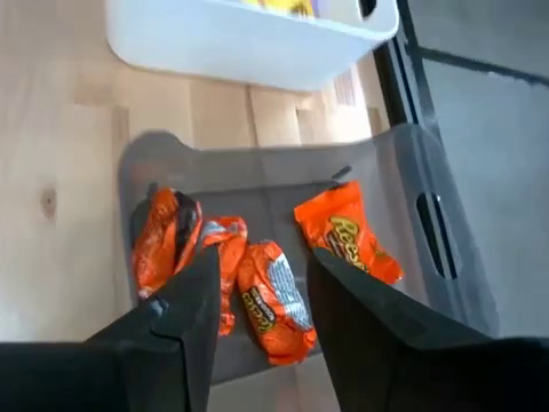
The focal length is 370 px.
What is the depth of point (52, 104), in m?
0.237
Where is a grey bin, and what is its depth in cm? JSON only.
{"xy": [251, 183], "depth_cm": 26.1}
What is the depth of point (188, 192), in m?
0.246
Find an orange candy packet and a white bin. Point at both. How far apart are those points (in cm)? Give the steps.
Orange candy packet: at (224, 229), depth: about 22.9 cm
White bin: at (222, 39), depth: about 23.5 cm
Offset in the image plane: about 11.9 cm
Depth offset = 23.5 - 22.9 = 0.6 cm
Straight-line distance = sqrt(offset in the image plane^2 + depth offset^2) = sqrt(11.9^2 + 0.6^2) = 11.9 cm
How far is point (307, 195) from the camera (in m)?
0.273
